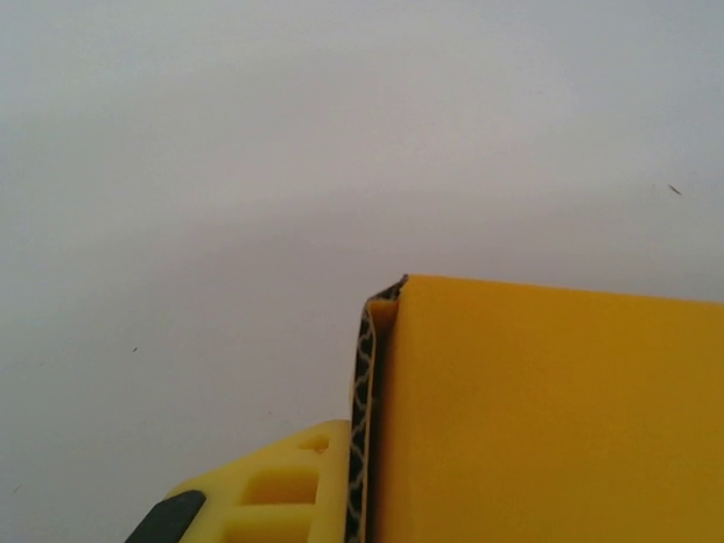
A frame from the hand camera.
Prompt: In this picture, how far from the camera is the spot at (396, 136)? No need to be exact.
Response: 19 cm.

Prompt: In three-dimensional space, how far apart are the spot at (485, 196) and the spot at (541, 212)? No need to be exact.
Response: 2 cm.

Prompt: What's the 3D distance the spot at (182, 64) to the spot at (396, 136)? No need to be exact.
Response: 10 cm.

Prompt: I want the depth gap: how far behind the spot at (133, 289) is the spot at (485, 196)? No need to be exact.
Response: 4 cm.

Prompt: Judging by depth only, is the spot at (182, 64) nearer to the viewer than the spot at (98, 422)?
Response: No.

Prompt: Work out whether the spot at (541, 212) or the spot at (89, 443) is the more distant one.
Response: The spot at (541, 212).

